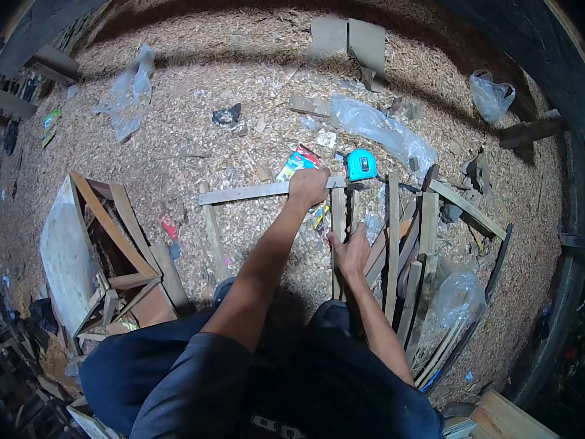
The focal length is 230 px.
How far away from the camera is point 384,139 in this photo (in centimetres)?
53.7

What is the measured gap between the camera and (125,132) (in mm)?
515

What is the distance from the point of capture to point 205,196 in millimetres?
497

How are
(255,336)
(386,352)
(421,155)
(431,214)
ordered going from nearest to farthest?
1. (255,336)
2. (386,352)
3. (431,214)
4. (421,155)

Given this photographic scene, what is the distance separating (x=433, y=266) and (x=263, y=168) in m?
0.485

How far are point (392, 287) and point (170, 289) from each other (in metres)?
0.580

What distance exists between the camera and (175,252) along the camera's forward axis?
1.836 ft

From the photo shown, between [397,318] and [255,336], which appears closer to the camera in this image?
[255,336]

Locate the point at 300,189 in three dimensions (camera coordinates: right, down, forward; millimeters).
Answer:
(17, -65, 480)

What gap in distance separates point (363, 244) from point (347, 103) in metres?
0.376

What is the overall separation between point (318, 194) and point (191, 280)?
405mm

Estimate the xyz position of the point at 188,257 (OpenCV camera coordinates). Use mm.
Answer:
(-278, 102, 552)

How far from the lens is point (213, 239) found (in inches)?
20.64

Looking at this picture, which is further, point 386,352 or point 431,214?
point 431,214

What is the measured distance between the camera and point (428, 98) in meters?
0.515

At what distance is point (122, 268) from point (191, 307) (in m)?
0.255

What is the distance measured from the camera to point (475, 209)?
0.492 m

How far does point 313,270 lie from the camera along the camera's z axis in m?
0.561

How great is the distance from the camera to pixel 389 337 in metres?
0.356

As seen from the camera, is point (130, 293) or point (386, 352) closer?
point (386, 352)

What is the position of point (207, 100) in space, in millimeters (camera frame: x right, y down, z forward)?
(-234, -329, 530)

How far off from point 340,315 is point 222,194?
1.313 ft

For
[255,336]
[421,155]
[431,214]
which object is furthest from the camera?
[421,155]
